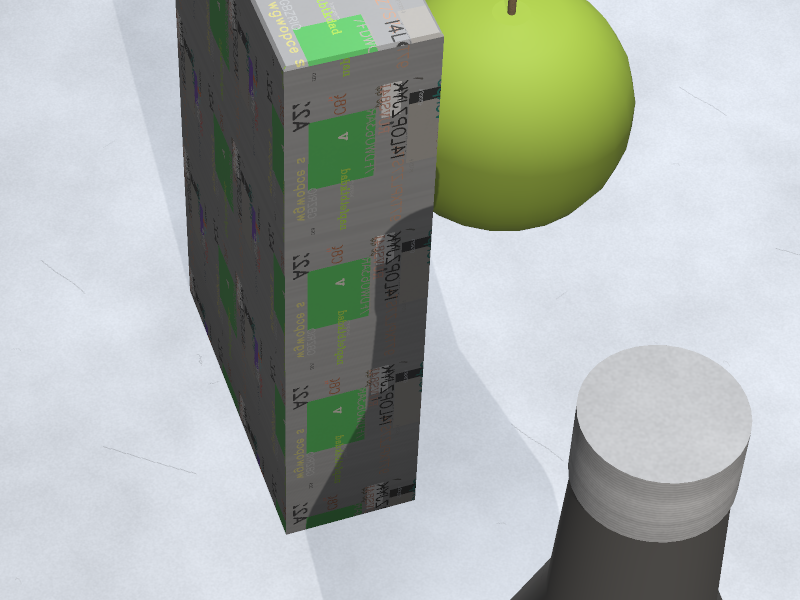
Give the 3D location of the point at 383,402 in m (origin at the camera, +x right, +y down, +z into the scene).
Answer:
(-0.004, 0.027, 0.644)

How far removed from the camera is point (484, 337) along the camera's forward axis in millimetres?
724

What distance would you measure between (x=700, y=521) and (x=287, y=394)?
228 mm

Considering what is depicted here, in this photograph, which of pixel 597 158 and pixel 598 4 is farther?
pixel 598 4

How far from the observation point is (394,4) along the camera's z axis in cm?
55.4

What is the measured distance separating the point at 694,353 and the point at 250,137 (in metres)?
0.197

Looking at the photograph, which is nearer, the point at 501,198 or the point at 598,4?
the point at 501,198

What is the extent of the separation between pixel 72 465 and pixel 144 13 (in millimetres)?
189

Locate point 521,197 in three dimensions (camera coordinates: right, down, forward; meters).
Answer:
(0.036, -0.030, 0.713)

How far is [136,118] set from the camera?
780 mm

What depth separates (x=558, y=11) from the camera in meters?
0.714

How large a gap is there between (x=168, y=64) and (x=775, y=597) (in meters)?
0.273

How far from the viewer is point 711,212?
76.1cm

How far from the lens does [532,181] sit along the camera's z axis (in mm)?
708

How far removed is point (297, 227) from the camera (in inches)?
22.84

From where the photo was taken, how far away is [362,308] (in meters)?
0.612

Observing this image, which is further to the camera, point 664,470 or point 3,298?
point 3,298

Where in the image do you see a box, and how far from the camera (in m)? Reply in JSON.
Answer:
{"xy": [315, 234], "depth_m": 0.584}
